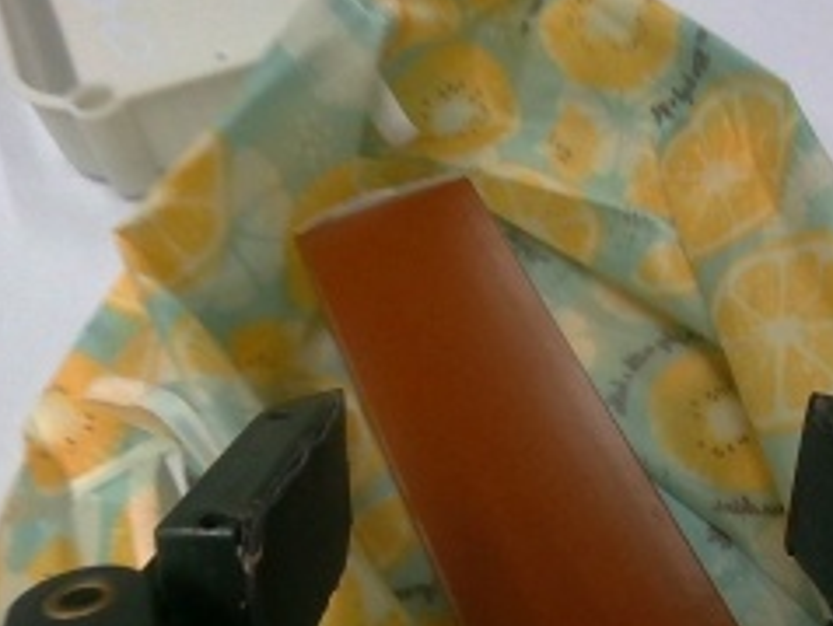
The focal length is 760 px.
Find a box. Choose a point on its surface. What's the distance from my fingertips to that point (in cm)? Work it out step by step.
Where the fingertips would meet: pixel (555, 456), depth ≈ 11.2 cm
Box: pixel (544, 501), depth ≈ 15.6 cm
Forward = object depth - fingertip depth = 15.6 - 11.2 = 4.4 cm
Right of the fingertips ≈ 0.1 cm
Down from the fingertips ≈ 1.2 cm
Distance = √(forward² + right² + down²) = √(4.4² + 0.1² + 1.2²) = 4.6 cm
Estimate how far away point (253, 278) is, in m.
0.192
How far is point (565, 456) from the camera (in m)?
0.160
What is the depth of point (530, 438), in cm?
16.2
